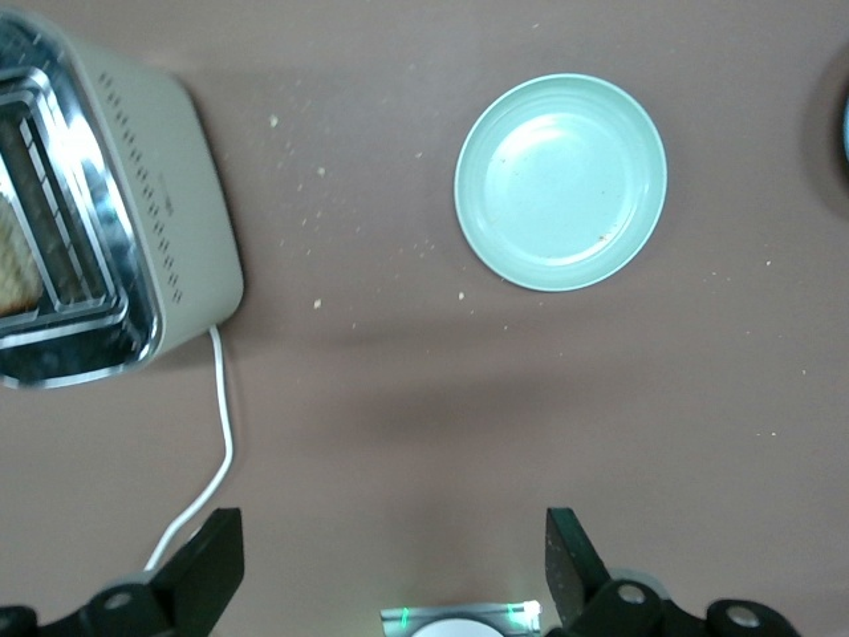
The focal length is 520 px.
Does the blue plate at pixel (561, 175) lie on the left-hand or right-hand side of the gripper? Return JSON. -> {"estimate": "right"}
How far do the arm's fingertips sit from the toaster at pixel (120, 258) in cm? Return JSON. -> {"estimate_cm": 30.0}
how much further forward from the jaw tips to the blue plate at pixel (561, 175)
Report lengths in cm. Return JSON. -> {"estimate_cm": 34.9}
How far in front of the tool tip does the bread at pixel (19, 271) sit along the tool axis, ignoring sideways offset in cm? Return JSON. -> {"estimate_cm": 20.5}
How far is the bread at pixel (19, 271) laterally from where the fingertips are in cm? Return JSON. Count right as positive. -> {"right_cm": -28.1}
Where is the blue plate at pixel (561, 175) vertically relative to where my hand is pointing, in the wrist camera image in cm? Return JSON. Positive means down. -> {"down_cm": -17.6}
